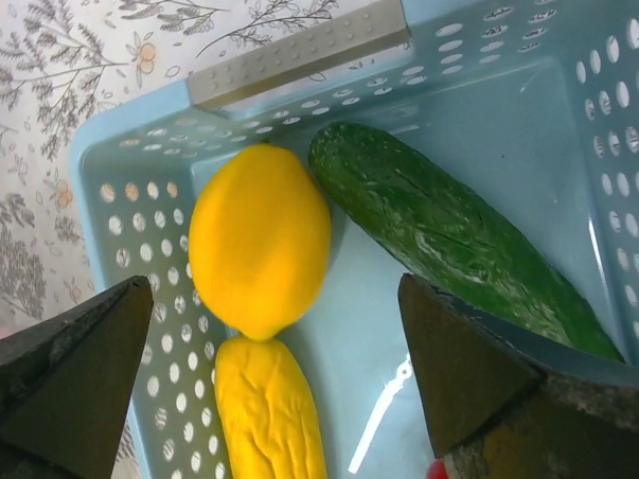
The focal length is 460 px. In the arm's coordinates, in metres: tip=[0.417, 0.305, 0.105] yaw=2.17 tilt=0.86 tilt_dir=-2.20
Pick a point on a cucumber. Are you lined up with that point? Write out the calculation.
Cucumber: at (439, 229)
Spot straight below the gripper: (327, 259)
Gap right in the picture ~ 0.048 m
Gap up in the picture ~ 0.016 m
Picture right, in the arm's axes = (cos(yaw), sin(yaw)) = (cos(2.17), sin(2.17)) = (-0.564, 0.826)
Picture up, in the arm's axes = (-sin(yaw), cos(yaw)) = (-0.826, -0.564)
Move = gap right * picture right + gap up * picture up = 0.048 * (-0.564, 0.826) + 0.016 * (-0.826, -0.564) = (-0.040, 0.031) m
Target = tip + move = (0.417, 0.305) + (-0.040, 0.031) = (0.377, 0.336) m
Distance to move = sqrt((-0.040)**2 + 0.031**2) = 0.051 m
Lined up (within 0.02 m)? 0.051 >= 0.02, so no
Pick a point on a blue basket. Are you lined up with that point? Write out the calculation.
Blue basket: at (538, 91)
Spot straight below the gripper: (327, 259)
Gap right in the picture ~ 0.088 m
Gap up in the picture ~ 0.073 m
Picture right, in the arm's axes = (cos(yaw), sin(yaw)) = (cos(2.17), sin(2.17)) = (-0.564, 0.826)
Picture up, in the arm's axes = (-sin(yaw), cos(yaw)) = (-0.826, -0.564)
Move = gap right * picture right + gap up * picture up = 0.088 * (-0.564, 0.826) + 0.073 * (-0.826, -0.564) = (-0.110, 0.032) m
Target = tip + move = (0.417, 0.305) + (-0.110, 0.032) = (0.307, 0.337) m
Distance to move = sqrt((-0.110)**2 + 0.032**2) = 0.115 m
Lined up (within 0.02 m)? 0.115 >= 0.02, so no
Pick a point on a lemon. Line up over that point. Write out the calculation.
Lemon: at (261, 219)
Spot straight below the gripper: (327, 259)
Gap right in the picture ~ -0.022 m
Gap up in the picture ~ 0.019 m
Picture right, in the arm's axes = (cos(yaw), sin(yaw)) = (cos(2.17), sin(2.17)) = (-0.564, 0.826)
Picture up, in the arm's axes = (-sin(yaw), cos(yaw)) = (-0.826, -0.564)
Move = gap right * picture right + gap up * picture up = -0.022 * (-0.564, 0.826) + 0.019 * (-0.826, -0.564) = (-0.003, -0.029) m
Target = tip + move = (0.417, 0.305) + (-0.003, -0.029) = (0.414, 0.276) m
Distance to move = sqrt((-0.003)**2 + (-0.029)**2) = 0.029 m
Lined up before moving (within 0.02 m)? 0.029 >= 0.02, so no
